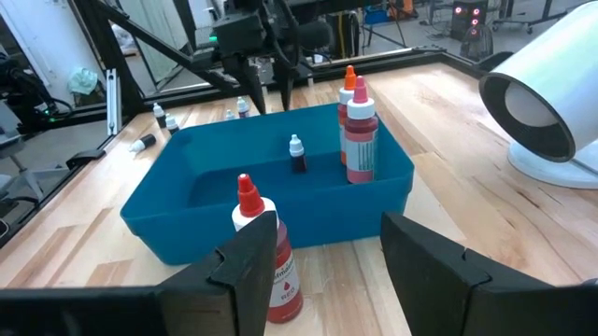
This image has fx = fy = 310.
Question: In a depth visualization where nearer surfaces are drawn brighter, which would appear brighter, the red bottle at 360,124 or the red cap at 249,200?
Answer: The red cap

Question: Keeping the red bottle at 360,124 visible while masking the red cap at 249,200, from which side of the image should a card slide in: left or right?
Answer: Left

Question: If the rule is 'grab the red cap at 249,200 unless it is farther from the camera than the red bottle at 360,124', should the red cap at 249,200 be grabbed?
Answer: Yes

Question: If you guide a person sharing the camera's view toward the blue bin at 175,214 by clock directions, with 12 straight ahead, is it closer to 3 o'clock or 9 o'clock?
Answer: 9 o'clock

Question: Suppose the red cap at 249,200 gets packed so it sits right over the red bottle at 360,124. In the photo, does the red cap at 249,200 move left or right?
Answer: Right

